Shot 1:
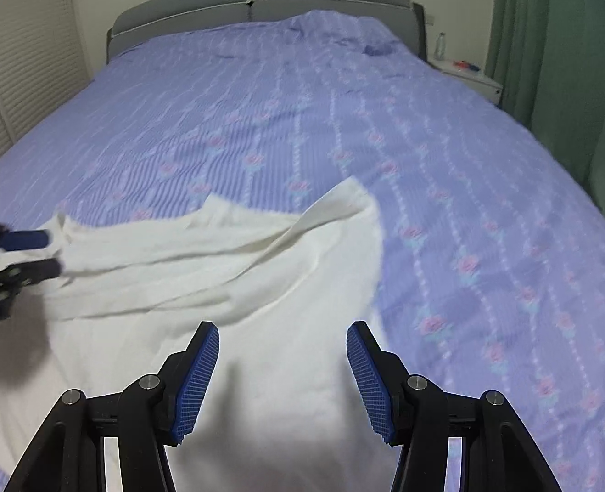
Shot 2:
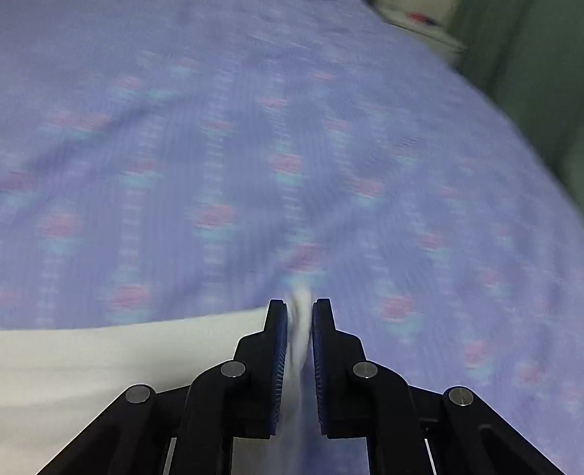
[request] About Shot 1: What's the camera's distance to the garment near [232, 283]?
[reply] 20.4 cm
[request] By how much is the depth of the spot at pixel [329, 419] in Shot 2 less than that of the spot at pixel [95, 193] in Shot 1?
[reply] 21.8 cm
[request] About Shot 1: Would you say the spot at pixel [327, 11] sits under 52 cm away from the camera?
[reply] No
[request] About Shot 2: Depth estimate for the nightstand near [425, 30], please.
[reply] 128.2 cm
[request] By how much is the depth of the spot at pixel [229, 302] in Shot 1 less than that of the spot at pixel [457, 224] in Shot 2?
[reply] 4.2 cm
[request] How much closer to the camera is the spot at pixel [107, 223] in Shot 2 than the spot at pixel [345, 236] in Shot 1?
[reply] 6.1 cm
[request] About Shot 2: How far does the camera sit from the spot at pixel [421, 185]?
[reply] 25.4 cm
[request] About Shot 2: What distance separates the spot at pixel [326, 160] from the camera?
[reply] 24.1 cm
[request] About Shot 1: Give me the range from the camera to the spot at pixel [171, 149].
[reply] 34.2 cm
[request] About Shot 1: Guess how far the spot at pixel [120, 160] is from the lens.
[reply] 33.4 cm
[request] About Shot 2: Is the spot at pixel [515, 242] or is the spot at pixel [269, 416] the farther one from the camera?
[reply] The spot at pixel [515, 242]
